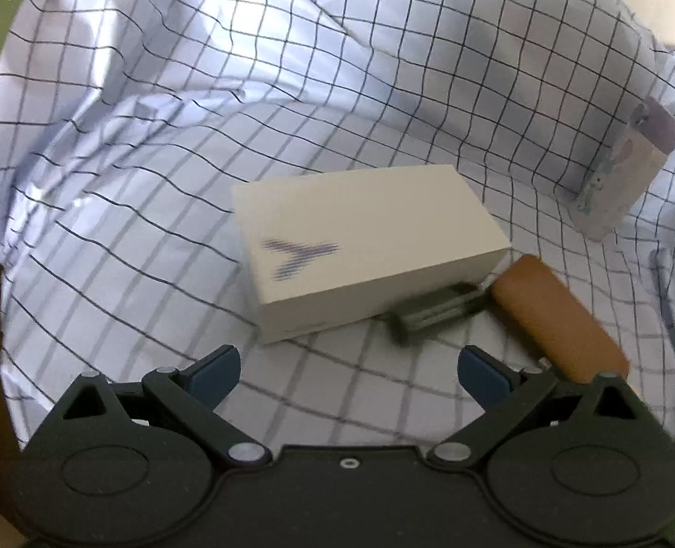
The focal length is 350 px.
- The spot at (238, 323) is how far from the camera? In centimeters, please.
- 21.9cm.
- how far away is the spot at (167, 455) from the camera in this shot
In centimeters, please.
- 5.5cm.
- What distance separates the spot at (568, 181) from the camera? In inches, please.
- 14.3in.
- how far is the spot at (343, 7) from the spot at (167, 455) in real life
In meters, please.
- 0.407m.
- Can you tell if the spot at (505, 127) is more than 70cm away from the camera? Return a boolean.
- False
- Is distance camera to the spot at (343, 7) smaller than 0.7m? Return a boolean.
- True
